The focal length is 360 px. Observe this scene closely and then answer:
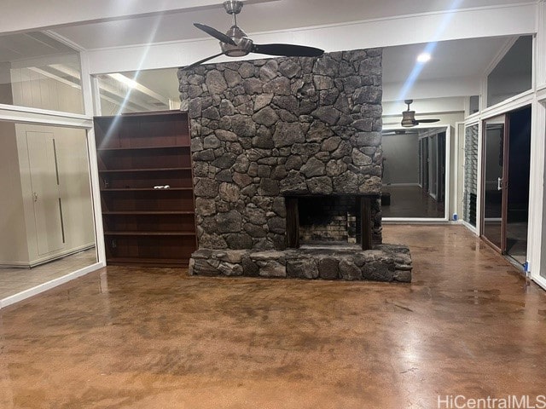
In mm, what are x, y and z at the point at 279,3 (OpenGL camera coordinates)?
(66, 2080, -3775)

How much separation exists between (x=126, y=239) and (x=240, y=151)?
2293 mm

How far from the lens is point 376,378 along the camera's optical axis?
2408 mm

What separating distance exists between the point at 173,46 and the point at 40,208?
10.5ft

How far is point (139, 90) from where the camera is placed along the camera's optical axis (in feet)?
21.8

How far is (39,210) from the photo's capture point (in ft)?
18.3

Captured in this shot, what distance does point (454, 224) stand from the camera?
785cm

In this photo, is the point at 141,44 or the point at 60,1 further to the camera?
the point at 141,44

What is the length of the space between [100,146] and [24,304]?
2.41 metres

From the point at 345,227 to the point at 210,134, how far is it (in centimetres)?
228

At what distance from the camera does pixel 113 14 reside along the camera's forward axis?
3.44m

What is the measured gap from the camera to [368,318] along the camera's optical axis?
3.33m

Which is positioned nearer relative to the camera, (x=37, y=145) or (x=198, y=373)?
(x=198, y=373)

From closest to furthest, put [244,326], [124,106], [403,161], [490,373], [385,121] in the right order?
[490,373] → [244,326] → [124,106] → [385,121] → [403,161]

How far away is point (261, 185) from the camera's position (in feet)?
16.1

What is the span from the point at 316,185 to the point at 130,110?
414 centimetres

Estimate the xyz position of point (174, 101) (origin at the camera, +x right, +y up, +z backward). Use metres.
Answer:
(-1.93, 2.01, -7.13)

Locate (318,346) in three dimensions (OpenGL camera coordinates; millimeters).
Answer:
(356, -1109, -2848)

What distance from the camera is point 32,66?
457cm

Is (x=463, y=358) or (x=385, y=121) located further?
(x=385, y=121)

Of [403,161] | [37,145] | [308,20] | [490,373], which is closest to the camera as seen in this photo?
[490,373]

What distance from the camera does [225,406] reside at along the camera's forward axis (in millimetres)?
2197

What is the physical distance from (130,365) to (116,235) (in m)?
3.28
